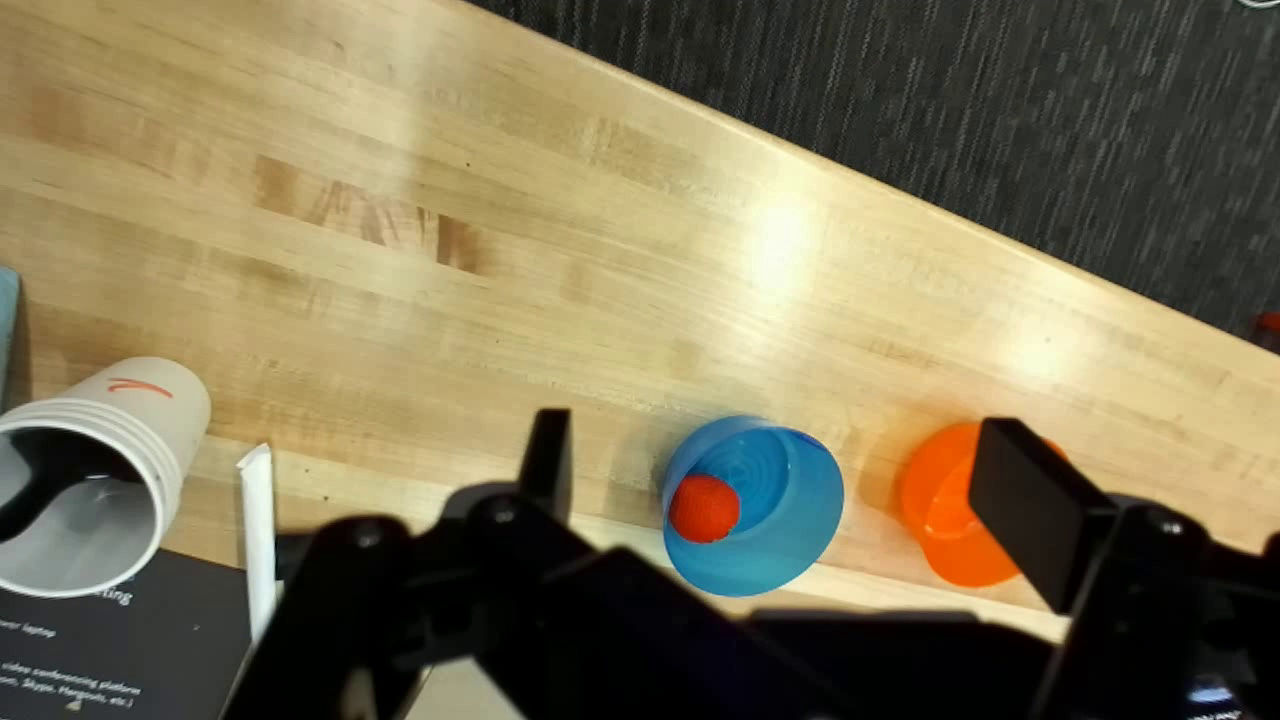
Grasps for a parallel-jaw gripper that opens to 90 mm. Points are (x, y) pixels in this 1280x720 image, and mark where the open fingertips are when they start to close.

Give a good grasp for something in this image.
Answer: [[668, 418], [710, 455]]

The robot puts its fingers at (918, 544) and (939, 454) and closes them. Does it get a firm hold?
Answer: No

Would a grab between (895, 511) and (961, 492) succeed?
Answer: Yes

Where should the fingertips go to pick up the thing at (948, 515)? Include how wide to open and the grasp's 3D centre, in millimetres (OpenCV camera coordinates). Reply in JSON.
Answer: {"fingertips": [[890, 520], [968, 489]], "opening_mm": 65, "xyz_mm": [211, 106, 539]}

